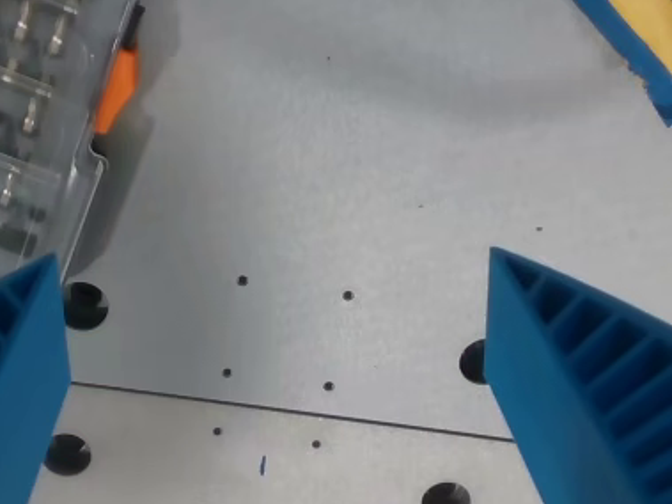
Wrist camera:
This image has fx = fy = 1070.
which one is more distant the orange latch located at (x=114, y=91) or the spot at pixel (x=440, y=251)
the spot at pixel (x=440, y=251)
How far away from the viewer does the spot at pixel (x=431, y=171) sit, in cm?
34.6 cm
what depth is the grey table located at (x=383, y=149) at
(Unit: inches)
13.5 in
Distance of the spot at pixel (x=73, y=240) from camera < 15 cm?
no
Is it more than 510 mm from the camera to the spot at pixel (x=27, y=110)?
no
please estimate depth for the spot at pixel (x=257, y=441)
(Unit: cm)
38.5 cm
